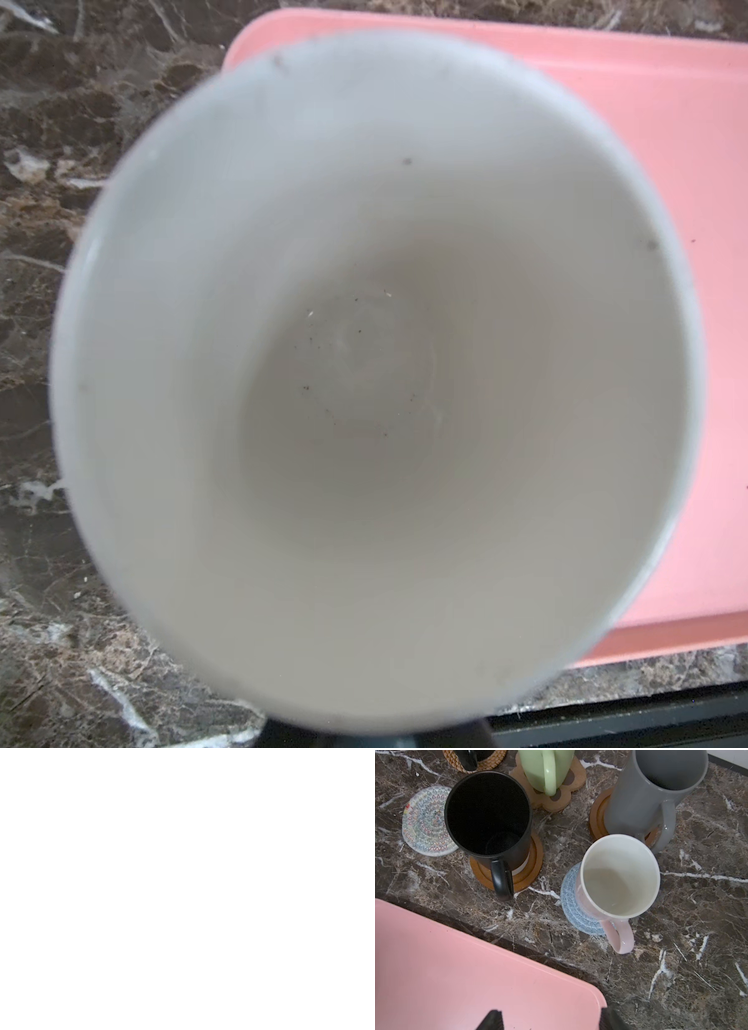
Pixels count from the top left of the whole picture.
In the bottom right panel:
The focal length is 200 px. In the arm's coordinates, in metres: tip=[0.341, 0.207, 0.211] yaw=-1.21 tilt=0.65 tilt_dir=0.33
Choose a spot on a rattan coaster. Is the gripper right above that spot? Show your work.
Rattan coaster: pixel (496, 756)
Spot straight below the gripper: (546, 970)
Offset right in the image ~ -0.085 m
Offset up in the image ~ 0.319 m
Image right, in the arm's axes = (cos(yaw), sin(yaw)) = (cos(-1.21), sin(-1.21)) = (0.353, -0.936)
Image up, in the arm's axes = (-sin(yaw), cos(yaw)) = (0.936, 0.353)
Move = offset right * image right + offset up * image up = -0.085 * (0.353, -0.936) + 0.319 * (0.936, 0.353) = (0.269, 0.192) m
Target = tip + move = (0.341, 0.207) + (0.269, 0.192) = (0.610, 0.399) m
Length of the move = sqrt(0.269**2 + 0.192**2) = 0.330 m
Lined up (within 0.02 m)? 0.330 >= 0.02, so no
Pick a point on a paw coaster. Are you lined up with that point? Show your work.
Paw coaster: pixel (577, 776)
Spot straight below the gripper: (546, 970)
Offset right in the image ~ 0.049 m
Offset up in the image ~ 0.288 m
Image right, in the arm's axes = (cos(yaw), sin(yaw)) = (cos(-1.21), sin(-1.21)) = (0.353, -0.936)
Image up, in the arm's axes = (-sin(yaw), cos(yaw)) = (0.936, 0.353)
Move = offset right * image right + offset up * image up = 0.049 * (0.353, -0.936) + 0.288 * (0.936, 0.353) = (0.287, 0.056) m
Target = tip + move = (0.341, 0.207) + (0.287, 0.056) = (0.628, 0.263) m
Length of the move = sqrt(0.287**2 + 0.056**2) = 0.292 m
Lined up (within 0.02 m)? 0.292 >= 0.02, so no
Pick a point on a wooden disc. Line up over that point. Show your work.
Wooden disc: pixel (532, 863)
Spot straight below the gripper: (546, 970)
Offset right in the image ~ -0.023 m
Offset up in the image ~ 0.144 m
Image right, in the arm's axes = (cos(yaw), sin(yaw)) = (cos(-1.21), sin(-1.21)) = (0.353, -0.936)
Image up, in the arm's axes = (-sin(yaw), cos(yaw)) = (0.936, 0.353)
Move = offset right * image right + offset up * image up = -0.023 * (0.353, -0.936) + 0.144 * (0.936, 0.353) = (0.127, 0.072) m
Target = tip + move = (0.341, 0.207) + (0.127, 0.072) = (0.468, 0.279) m
Length of the move = sqrt(0.127**2 + 0.072**2) = 0.146 m
Lined up to begin with (within 0.02 m)? 0.146 >= 0.02, so no
